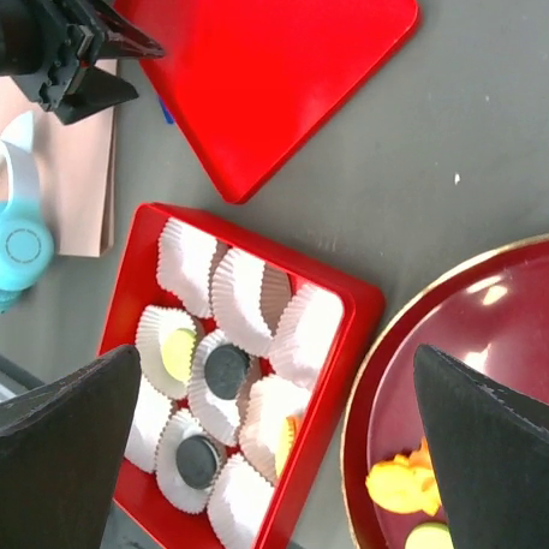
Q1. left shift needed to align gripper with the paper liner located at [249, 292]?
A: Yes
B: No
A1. A

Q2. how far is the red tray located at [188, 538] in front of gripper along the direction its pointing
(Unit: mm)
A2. 10 mm

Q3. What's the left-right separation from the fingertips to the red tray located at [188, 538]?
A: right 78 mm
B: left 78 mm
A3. B

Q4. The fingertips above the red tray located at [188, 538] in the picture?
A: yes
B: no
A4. A

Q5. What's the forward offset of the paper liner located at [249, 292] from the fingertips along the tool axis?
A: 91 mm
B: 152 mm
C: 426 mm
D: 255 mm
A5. B

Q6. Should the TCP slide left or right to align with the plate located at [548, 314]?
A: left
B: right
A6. B

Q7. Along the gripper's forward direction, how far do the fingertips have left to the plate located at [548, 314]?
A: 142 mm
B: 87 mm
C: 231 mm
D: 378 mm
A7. B

